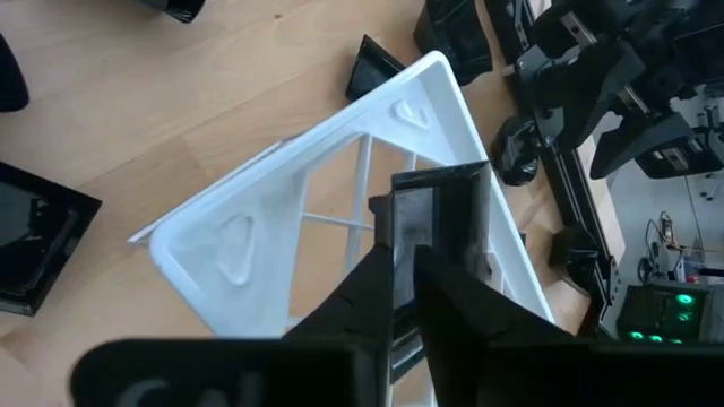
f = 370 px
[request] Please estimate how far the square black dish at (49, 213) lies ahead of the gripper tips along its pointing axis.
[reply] 73 mm along the approach axis.
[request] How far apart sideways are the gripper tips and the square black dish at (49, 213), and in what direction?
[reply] From here, 168 mm left.
